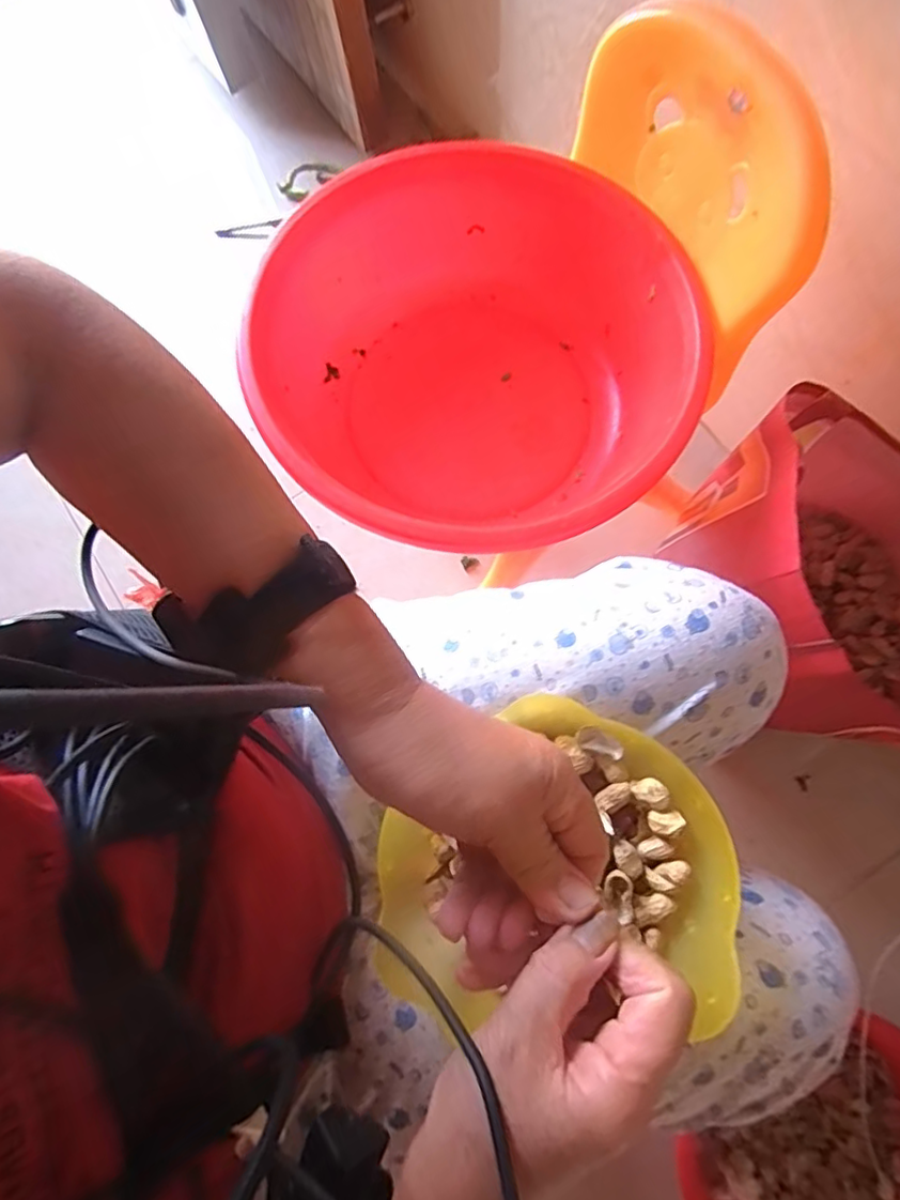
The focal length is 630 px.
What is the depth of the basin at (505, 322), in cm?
54.0
